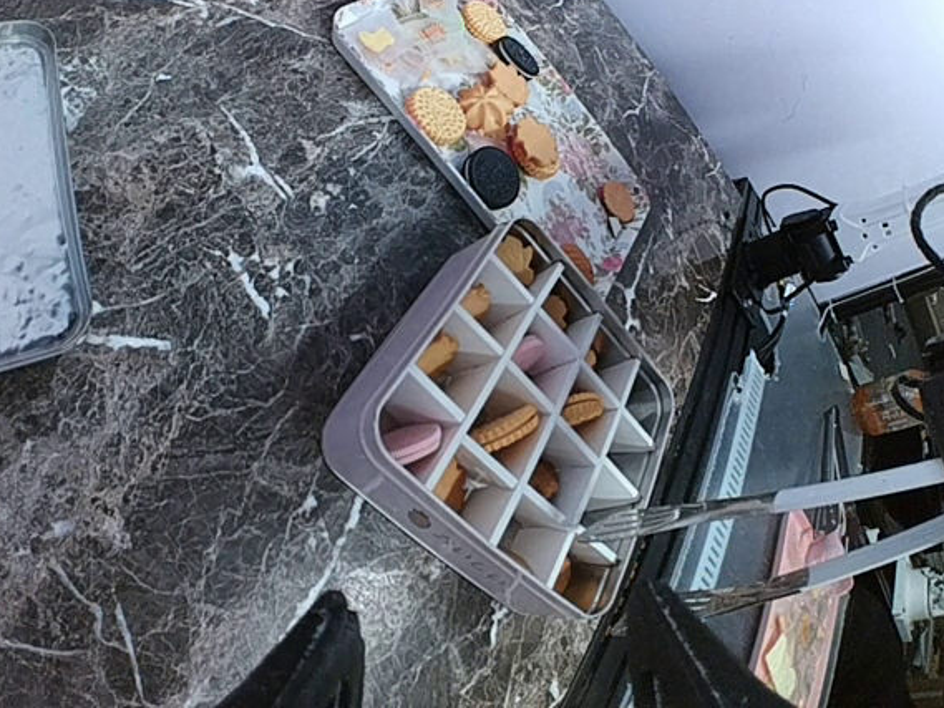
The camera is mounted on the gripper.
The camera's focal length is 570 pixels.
If you spun the picture half a turn, which of the brown cookie located at column 495, row 435 or the orange cookie located at column 533, row 143 would sit higher in the frame?
The brown cookie.
Lowering the maximum range of a depth filter until one of the brown cookie located at column 495, row 435 or the orange cookie located at column 533, row 143 is dropped, which goes first?
The orange cookie.
If a grayscale depth render shows close things white and distant things black, which would be whiter, the brown cookie located at column 495, row 435 or the orange cookie located at column 533, row 143?
The brown cookie.
Sweeping your gaze up the frame from its lower edge, which would you notice first, the orange cookie located at column 533, row 143 or the brown cookie located at column 495, row 435?
The brown cookie.
